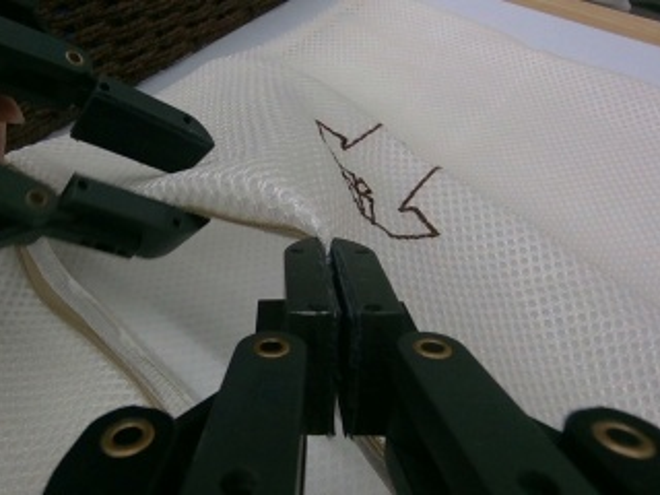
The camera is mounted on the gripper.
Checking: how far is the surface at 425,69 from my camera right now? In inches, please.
11 inches.
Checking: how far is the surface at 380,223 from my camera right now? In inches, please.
7 inches.
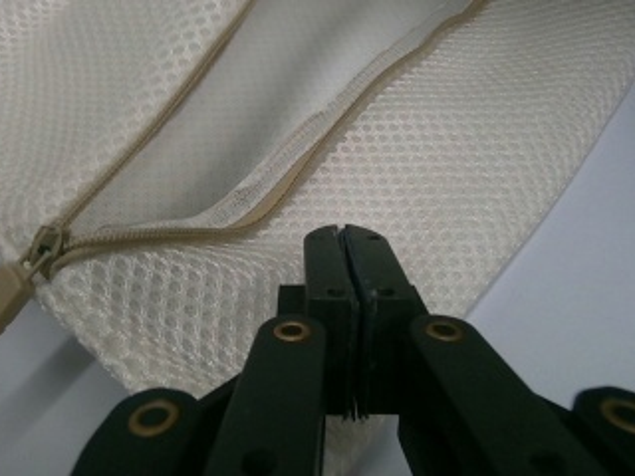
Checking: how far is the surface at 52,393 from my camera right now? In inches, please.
4 inches.
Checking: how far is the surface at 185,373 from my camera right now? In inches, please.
3 inches.
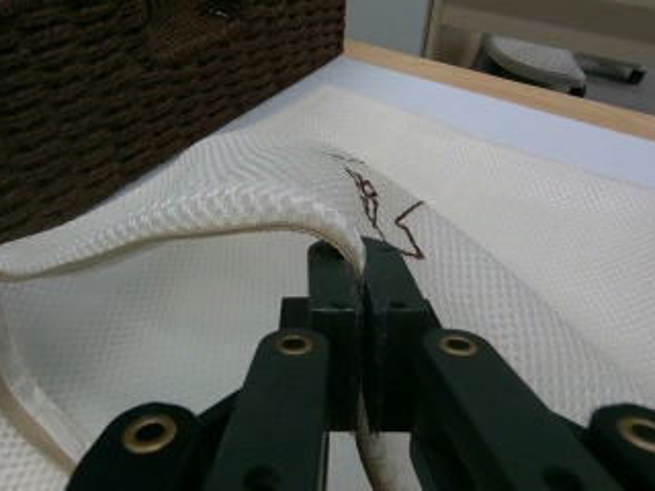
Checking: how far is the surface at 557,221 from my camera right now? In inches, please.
11 inches.
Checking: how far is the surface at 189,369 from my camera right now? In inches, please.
8 inches.
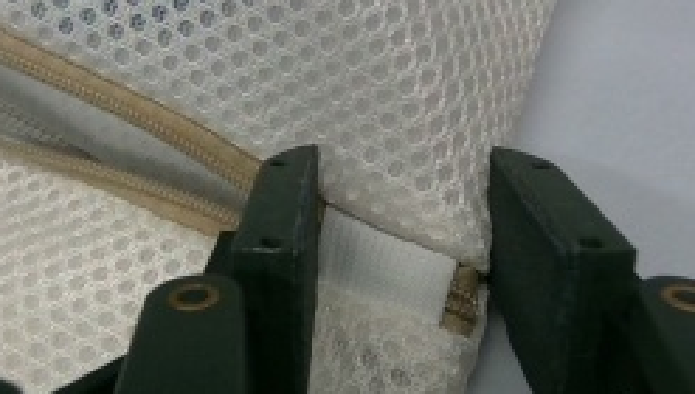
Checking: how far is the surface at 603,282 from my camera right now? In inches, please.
3 inches.
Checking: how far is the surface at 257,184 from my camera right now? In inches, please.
4 inches.
